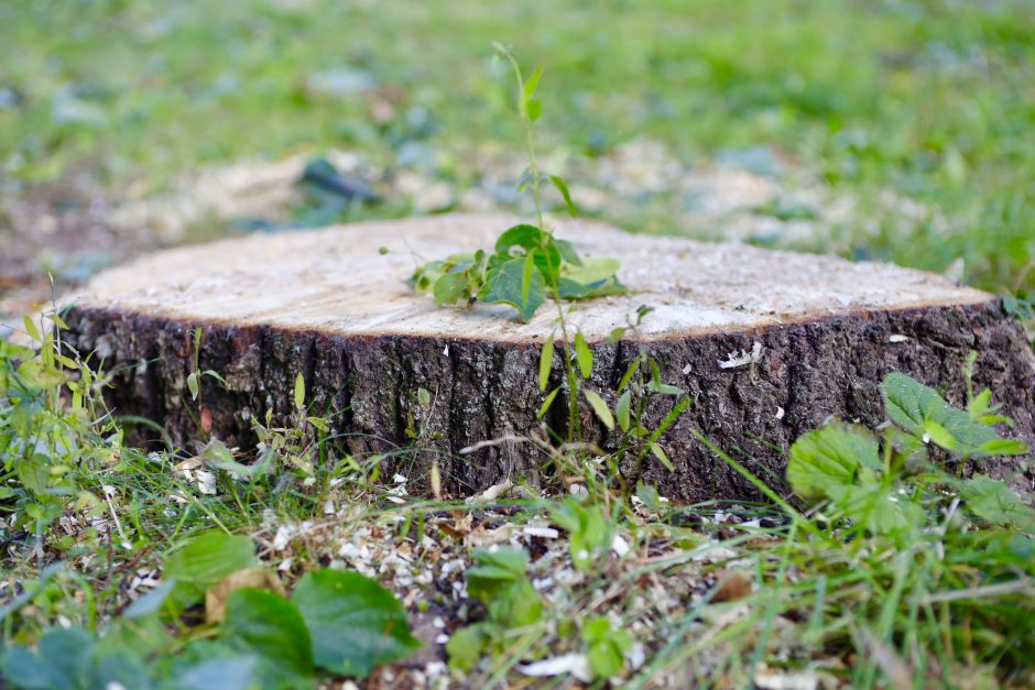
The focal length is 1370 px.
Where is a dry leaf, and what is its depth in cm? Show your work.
Position in the image: (236, 584)
Opposite edges: (205, 606), (275, 573)
Span in the image = sqrt((275 - 205)^2 + (606 - 573)^2) = 77 px
True span ≈ 3.8 cm
Depth = focal length * true span / span in the image = 1370 * 3.8 / 77 = 67.6 cm
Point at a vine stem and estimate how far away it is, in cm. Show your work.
Position in the image: (549, 236)
Opposite edges: (507, 51), (579, 437)
Span in the image = sqrt((579 - 507)^2 + (437 - 51)^2) = 393 px
True span ≈ 21.0 cm
Depth = focal length * true span / span in the image = 1370 * 21.0 / 393 = 73.2 cm
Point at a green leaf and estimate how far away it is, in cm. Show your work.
Position in the image: (352, 622)
Opposite edges: (300, 580), (401, 658)
Span in the image = sqrt((401 - 300)^2 + (658 - 580)^2) = 128 px
True span ≈ 6.1 cm
Depth = focal length * true span / span in the image = 1370 * 6.1 / 128 = 65.3 cm
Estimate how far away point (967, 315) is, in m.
0.807
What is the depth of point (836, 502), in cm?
68.9
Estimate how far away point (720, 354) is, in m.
0.761
